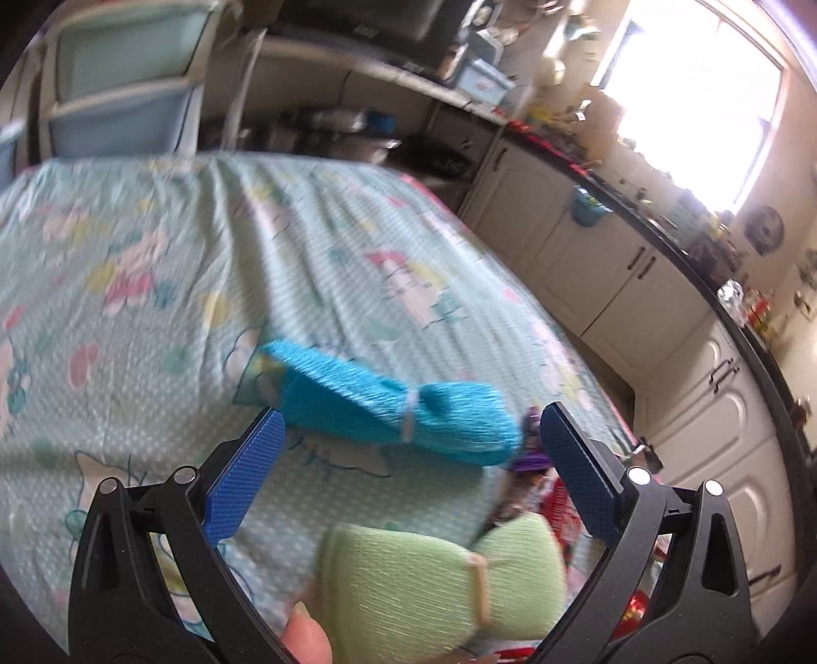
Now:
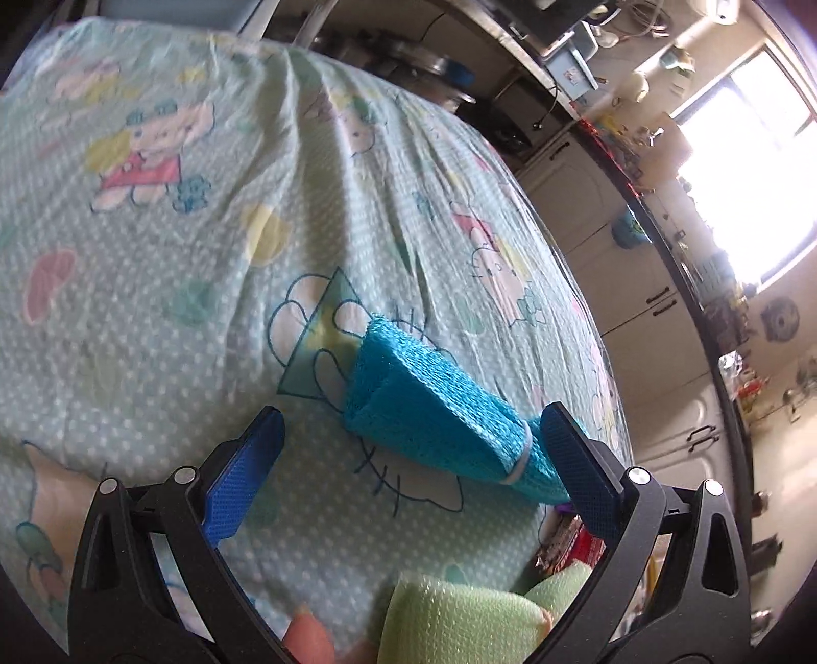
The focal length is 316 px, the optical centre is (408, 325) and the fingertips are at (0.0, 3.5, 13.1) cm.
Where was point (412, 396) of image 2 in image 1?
[313, 392]
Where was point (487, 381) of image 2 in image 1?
[404, 374]
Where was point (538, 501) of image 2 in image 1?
[478, 464]
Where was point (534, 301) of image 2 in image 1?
[453, 302]
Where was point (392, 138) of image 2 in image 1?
[309, 210]
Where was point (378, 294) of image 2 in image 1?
[300, 330]
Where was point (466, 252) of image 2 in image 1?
[379, 280]
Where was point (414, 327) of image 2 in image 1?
[332, 347]
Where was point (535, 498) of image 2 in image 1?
[469, 460]
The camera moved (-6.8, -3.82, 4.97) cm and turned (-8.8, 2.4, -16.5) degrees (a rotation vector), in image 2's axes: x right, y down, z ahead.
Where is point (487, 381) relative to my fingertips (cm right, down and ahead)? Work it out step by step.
Match in image 1: (404, 374)
Lens distortion: small
Without the rotation = (404, 374) rotated by (8.8, -2.4, 16.5) degrees = (384, 321)
Disparity in x = 384 - 487 = -103 px
Pixels from centre = 384 - 408 = -24 px
Depth = (focal length · move right - pixels from centre · move ahead) / disparity = (316 · (-6.8) - (-24) · 4.97) / (-103) = (-2148.8 - (-119.28)) / (-103) = -2029.52 / (-103) = 19.7 cm
Right of the camera ≈ 5.1 cm
Down from the camera ≈ 3.6 cm
Offset = (right, down, depth) - fingertips = (5.1, 3.6, 19.7) - (0.0, 3.5, 13.1) = (5.1, 0.1, 6.6) cm
Between the fingers? no
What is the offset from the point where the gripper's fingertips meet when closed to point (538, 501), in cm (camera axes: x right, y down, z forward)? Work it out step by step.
Match in image 1: (478, 464)
Lens distortion: too large to triangulate
Estimated depth ≈ 15.6 cm
Right of the camera ≈ 7.8 cm
Down from the camera ≈ 10.6 cm
Offset = (right, down, depth) - fingertips = (7.8, 10.6, 15.6) - (0.0, 3.5, 13.1) = (7.8, 7.1, 2.5) cm
Between the fingers? no
